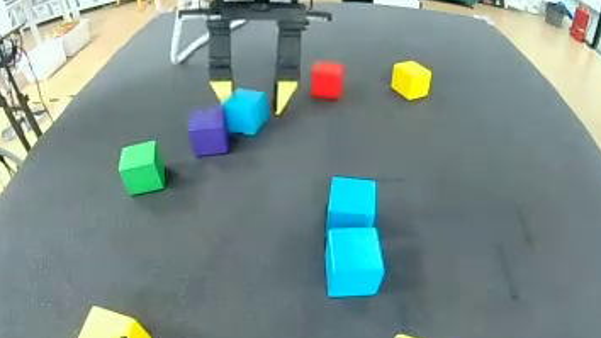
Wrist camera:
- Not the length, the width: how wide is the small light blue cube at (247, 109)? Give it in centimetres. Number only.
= 4.1
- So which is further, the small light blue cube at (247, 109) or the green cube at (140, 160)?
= small light blue cube
